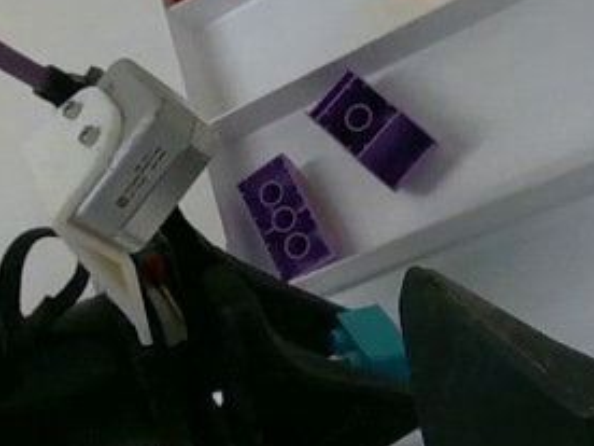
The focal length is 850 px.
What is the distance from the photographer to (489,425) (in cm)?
11.1

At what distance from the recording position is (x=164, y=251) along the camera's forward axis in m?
0.256

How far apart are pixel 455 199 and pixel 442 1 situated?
0.106m

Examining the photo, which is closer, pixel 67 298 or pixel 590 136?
pixel 67 298

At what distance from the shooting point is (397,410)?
30.5cm

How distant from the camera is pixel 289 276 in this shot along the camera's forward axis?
0.426 m

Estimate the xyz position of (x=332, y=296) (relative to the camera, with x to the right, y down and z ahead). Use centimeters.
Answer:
(1.7, 3.7, 44.0)

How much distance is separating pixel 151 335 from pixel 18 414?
0.160ft

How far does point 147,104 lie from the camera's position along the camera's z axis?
0.218 m

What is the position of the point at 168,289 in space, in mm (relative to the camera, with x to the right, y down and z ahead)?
(-39, 20, 255)

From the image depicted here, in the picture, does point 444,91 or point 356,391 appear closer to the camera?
point 356,391

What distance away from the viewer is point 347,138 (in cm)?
41.6

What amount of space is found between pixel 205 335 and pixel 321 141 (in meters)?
0.216

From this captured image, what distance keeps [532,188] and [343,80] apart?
0.102m

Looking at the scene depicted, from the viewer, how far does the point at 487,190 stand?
41.9 cm

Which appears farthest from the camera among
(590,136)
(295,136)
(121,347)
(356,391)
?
(295,136)

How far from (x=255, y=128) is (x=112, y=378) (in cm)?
24.0

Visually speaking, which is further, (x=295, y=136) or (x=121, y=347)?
(x=295, y=136)

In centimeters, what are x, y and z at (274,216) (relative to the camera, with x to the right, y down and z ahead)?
(-1.2, -0.3, 43.5)

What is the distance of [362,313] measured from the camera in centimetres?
34.0

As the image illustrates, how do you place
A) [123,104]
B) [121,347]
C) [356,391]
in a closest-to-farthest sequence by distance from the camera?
[123,104] → [121,347] → [356,391]

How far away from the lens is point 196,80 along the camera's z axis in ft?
1.572

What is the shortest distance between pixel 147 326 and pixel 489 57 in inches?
10.15
